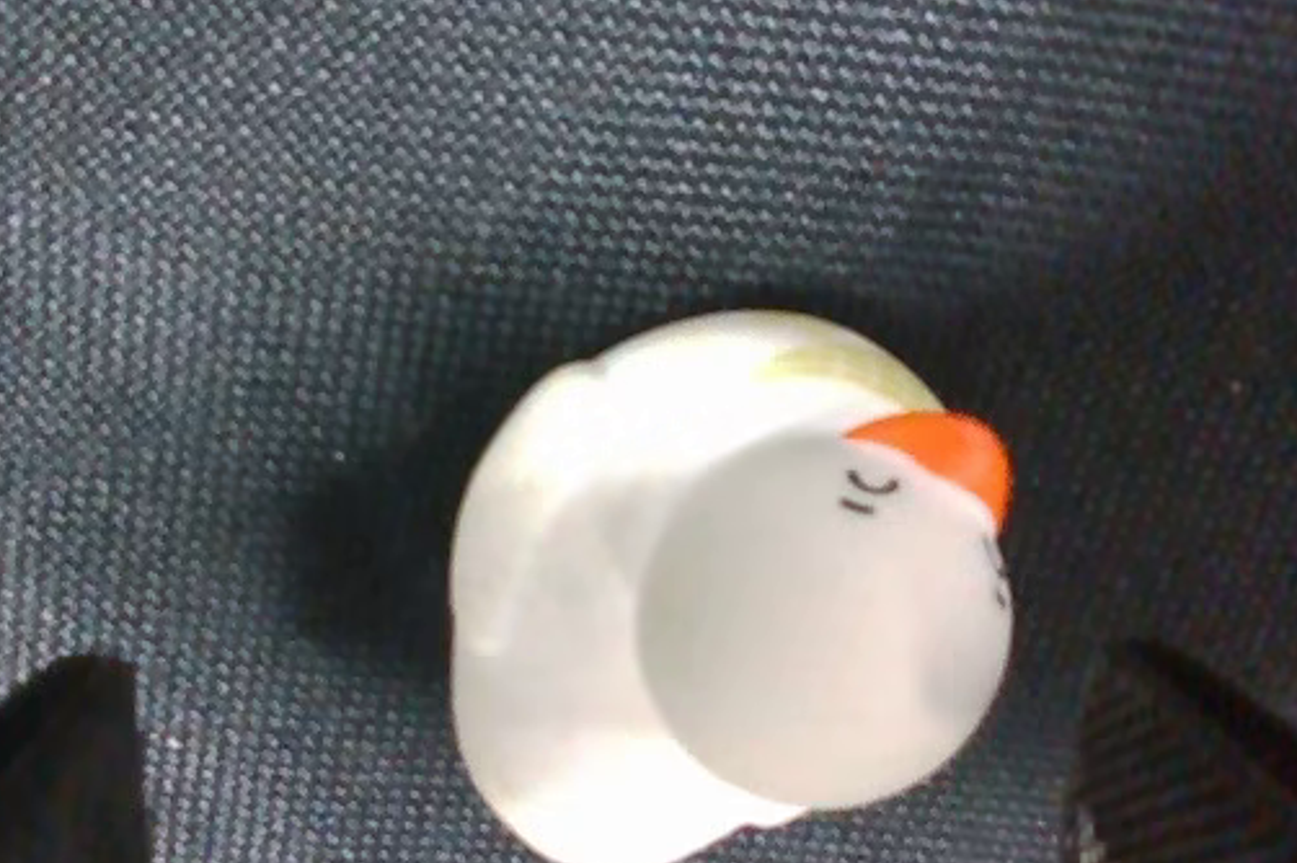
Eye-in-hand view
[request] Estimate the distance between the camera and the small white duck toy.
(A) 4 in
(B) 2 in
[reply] A
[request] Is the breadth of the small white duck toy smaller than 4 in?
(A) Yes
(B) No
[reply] A
